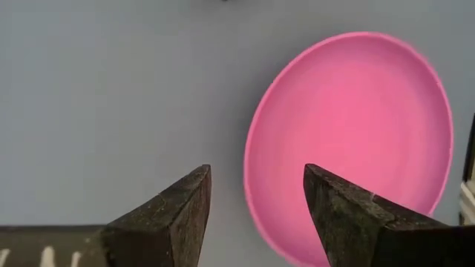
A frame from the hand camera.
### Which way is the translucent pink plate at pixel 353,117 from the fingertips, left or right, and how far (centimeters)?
8.9 right

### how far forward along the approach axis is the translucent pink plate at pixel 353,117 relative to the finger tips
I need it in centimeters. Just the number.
10.5

